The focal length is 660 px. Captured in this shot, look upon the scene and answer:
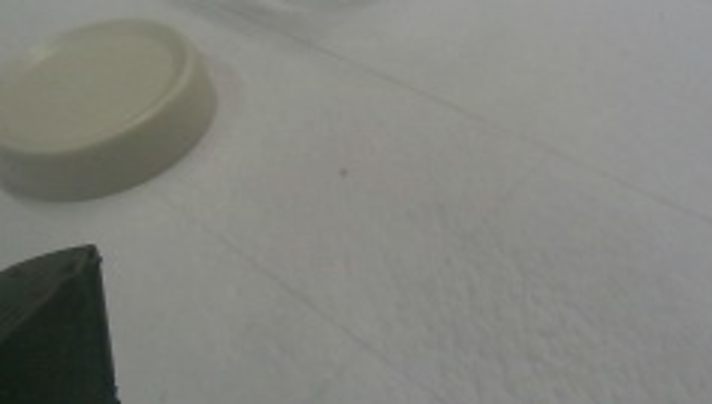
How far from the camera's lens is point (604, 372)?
16.2 centimetres

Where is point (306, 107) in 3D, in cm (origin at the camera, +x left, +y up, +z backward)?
(1.8, 3.6, -24.9)

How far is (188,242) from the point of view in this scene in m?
0.210

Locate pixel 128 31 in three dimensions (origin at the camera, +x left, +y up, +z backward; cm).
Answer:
(9.0, 6.8, -26.6)

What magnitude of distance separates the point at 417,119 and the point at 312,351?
0.097 m

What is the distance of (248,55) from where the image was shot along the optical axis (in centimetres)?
27.8

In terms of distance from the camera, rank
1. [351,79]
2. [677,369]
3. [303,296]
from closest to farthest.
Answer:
[677,369] → [303,296] → [351,79]

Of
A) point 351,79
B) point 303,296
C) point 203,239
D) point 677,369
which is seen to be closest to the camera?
point 677,369

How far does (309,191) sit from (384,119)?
0.042 meters

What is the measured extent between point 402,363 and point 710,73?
0.512 ft

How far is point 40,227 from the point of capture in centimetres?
22.4

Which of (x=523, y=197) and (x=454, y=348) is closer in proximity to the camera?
(x=454, y=348)

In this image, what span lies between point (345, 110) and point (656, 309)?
0.419 feet

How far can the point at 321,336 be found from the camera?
0.181 metres

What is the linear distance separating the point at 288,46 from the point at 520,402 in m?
0.179

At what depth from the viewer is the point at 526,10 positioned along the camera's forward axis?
0.896 feet

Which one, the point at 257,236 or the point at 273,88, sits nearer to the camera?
the point at 257,236

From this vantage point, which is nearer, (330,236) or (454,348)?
(454,348)

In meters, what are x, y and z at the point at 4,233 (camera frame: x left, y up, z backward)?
(0.119, -0.011, -0.224)

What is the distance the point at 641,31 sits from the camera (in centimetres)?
25.3

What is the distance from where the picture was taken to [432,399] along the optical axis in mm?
164

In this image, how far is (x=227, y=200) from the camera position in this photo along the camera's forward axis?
0.726ft

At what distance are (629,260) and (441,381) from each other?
0.065m
